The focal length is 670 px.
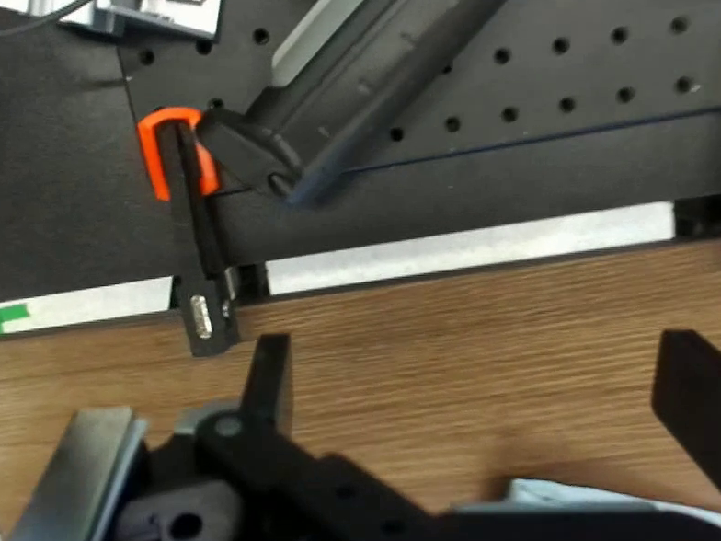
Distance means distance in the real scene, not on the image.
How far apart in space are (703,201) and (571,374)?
0.337 ft

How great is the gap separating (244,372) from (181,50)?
153mm

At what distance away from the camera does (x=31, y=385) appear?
13.37 inches

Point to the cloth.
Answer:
[576, 494]

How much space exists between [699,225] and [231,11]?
0.237m

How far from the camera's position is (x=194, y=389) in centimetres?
33.8

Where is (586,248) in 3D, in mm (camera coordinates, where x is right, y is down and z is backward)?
(110, -10, -328)

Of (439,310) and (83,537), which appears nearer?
(83,537)

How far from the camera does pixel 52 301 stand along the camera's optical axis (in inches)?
13.40

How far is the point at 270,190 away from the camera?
0.256 m

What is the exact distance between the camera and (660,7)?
28.3 centimetres

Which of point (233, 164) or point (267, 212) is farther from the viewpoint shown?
point (267, 212)

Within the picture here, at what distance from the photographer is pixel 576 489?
33.9cm

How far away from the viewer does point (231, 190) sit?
0.307m

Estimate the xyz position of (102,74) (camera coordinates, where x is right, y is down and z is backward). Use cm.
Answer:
(-11.4, -8.7, -30.3)

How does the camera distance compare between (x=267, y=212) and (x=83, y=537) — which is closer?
(x=83, y=537)

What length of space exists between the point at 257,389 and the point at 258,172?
13.9 cm

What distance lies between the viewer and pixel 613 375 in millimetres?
332
